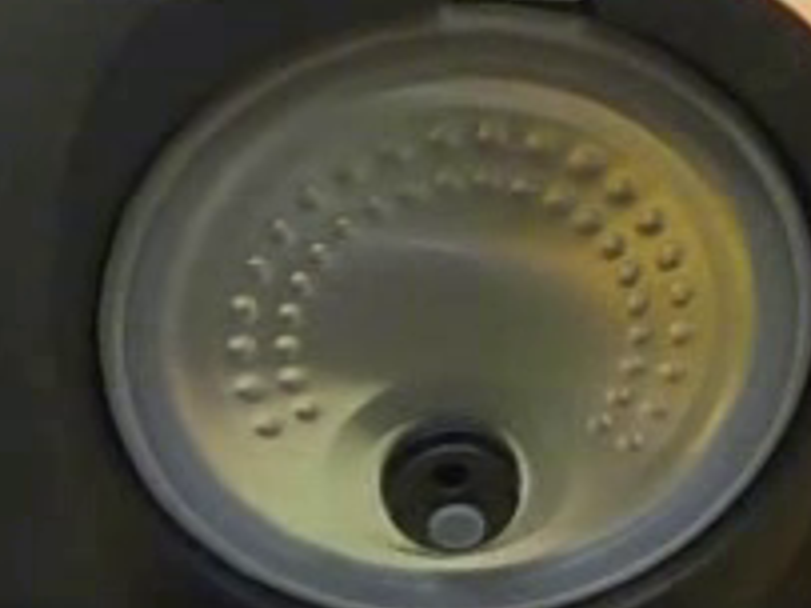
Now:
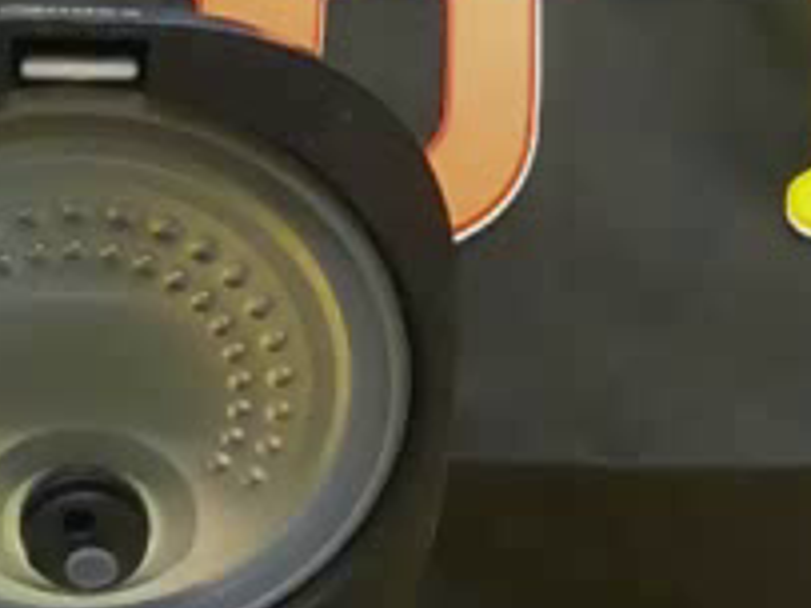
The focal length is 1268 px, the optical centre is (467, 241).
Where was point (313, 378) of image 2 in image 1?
[714, 337]
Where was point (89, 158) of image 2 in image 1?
[515, 82]
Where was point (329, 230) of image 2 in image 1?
[757, 177]
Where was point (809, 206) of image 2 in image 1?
out of view
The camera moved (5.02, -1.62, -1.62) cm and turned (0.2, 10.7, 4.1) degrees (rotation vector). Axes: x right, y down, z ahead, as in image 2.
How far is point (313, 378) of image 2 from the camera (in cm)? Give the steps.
In image 1: (714, 337)
Lens distortion: too large to triangulate
Depth by eye ≈ 36.1 cm
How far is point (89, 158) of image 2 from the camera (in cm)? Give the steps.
In image 1: (515, 82)
Lens distortion: too large to triangulate
Depth by eye ≈ 31.5 cm
